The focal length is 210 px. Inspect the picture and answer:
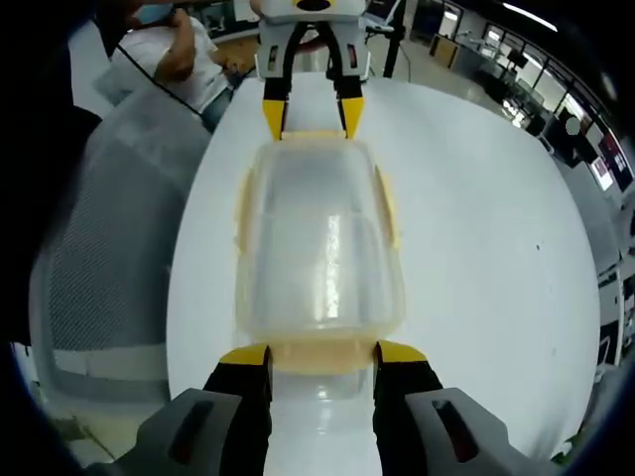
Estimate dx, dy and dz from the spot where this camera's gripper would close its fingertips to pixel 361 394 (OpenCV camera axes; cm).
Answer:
(3.0, 9.5, 4.2)

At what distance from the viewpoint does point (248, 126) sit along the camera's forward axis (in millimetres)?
309

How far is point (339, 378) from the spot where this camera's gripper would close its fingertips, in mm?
91

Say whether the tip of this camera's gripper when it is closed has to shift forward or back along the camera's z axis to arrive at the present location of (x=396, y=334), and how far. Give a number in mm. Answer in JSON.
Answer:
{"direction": "forward", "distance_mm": 61}

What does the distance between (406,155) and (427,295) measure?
0.212 metres

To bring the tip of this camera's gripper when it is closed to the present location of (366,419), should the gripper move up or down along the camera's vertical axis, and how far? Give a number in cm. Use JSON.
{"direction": "down", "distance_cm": 12.6}

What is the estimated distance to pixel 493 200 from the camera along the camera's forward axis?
267 millimetres

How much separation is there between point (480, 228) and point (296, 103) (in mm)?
387

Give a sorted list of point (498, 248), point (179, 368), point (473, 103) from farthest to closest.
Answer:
1. point (473, 103)
2. point (498, 248)
3. point (179, 368)

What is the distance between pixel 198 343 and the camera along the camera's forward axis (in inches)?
7.23

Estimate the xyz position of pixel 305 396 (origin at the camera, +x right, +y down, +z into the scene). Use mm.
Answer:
(-15, 150, 168)

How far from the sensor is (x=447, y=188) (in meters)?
0.267

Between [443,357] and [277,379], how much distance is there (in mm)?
179

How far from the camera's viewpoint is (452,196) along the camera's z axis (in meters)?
0.262

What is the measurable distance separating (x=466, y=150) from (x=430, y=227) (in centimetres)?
23.7

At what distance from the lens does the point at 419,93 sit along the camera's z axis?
1.302 ft

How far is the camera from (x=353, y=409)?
16.3 centimetres

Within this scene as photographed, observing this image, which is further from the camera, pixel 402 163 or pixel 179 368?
pixel 402 163

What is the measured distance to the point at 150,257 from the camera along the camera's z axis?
0.209 metres

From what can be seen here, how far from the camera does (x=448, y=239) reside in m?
0.235

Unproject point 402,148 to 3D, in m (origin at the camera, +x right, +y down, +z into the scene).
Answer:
(0.131, -0.155, 0.295)

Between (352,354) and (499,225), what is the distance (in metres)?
0.317

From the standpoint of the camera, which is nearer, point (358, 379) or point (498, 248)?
point (358, 379)

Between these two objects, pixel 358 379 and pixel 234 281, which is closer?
pixel 358 379

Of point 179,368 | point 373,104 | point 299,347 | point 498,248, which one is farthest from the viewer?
point 373,104

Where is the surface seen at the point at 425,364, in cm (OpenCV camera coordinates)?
(4.7, 5.3, 7.4)

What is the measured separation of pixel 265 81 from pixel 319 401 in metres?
0.310
